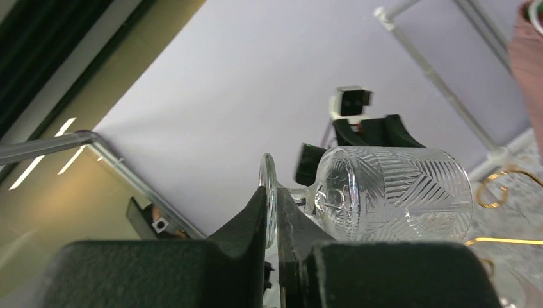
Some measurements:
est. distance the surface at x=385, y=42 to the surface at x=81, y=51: 240 centimetres
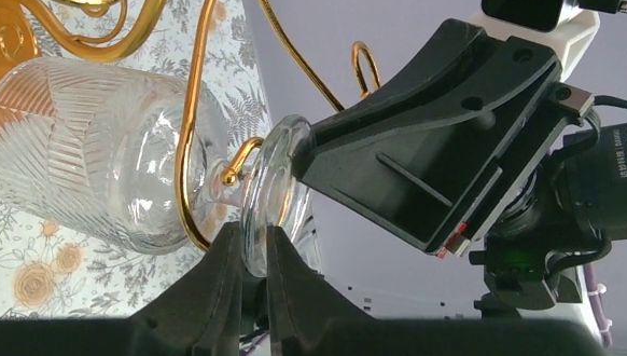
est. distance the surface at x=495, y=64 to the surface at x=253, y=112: 60 centimetres
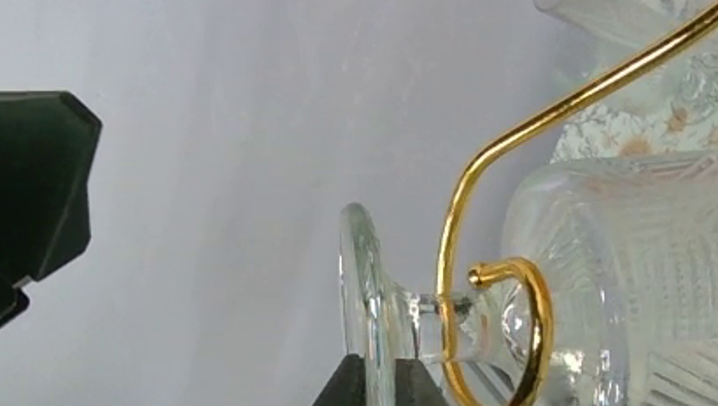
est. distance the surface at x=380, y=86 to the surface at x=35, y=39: 30 centimetres
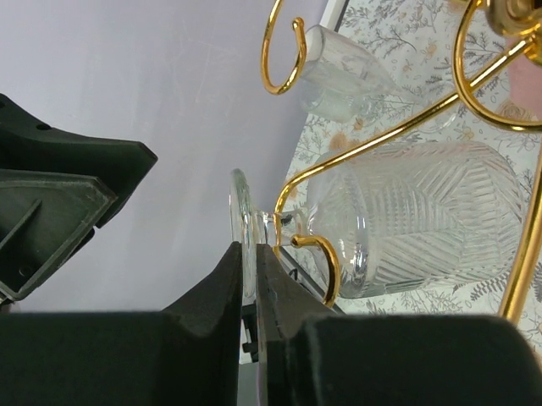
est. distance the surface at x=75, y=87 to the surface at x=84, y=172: 47 centimetres
